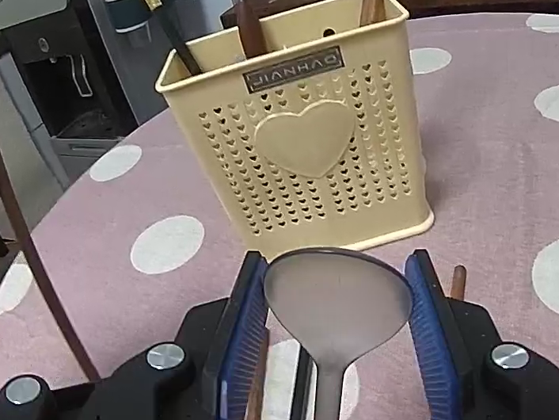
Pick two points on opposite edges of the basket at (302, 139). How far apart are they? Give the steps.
Actual size: about 13.1 cm
Edge pixels: (201, 166), (415, 104)
Size in the image = sqrt((415 - 201)^2 + (166 - 104)^2) = 223 px
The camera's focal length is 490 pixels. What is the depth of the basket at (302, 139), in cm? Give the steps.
Distance from the camera = focal length * actual size / size in the image = 490 * 13.1 / 223 = 28.8 cm
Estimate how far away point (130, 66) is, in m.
0.953
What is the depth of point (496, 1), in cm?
75.6
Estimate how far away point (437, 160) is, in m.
0.395
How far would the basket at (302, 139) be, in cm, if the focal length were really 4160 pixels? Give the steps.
Distance from the camera = focal length * actual size / size in the image = 4160 * 13.1 / 223 = 244.4 cm
